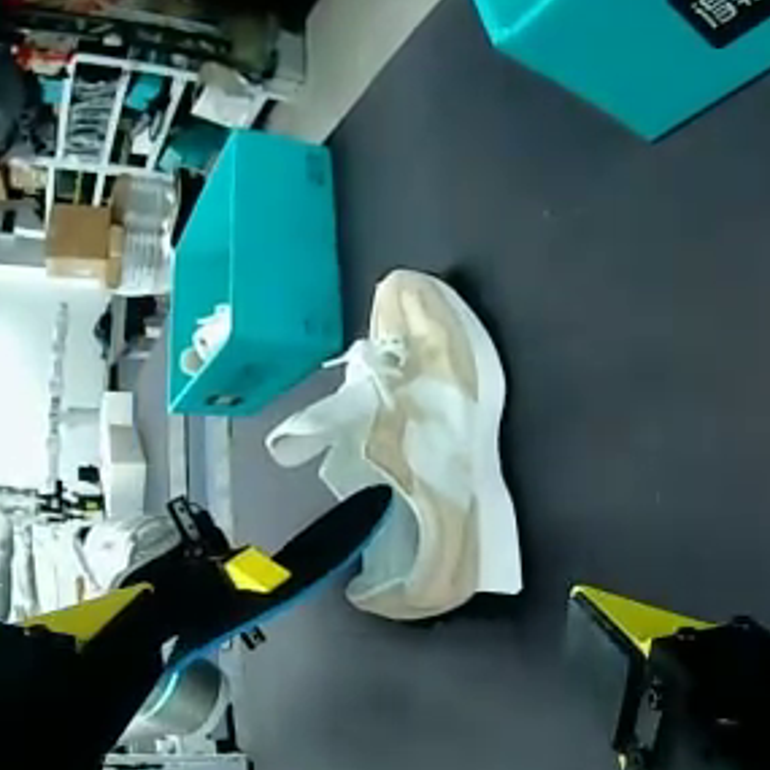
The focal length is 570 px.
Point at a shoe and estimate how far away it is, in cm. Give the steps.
Location: (414, 414)
Edges: (274, 456), (495, 438)
Apparent size = √((495 − 274)² + (456 − 438)²) = 222 px
True size ≈ 16.2 cm
Depth = focal length × true size ÷ apparent size = 570 × 16.2 ÷ 222 = 41.6 cm
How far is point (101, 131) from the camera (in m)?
3.40
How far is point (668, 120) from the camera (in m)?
0.29
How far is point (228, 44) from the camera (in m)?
2.87
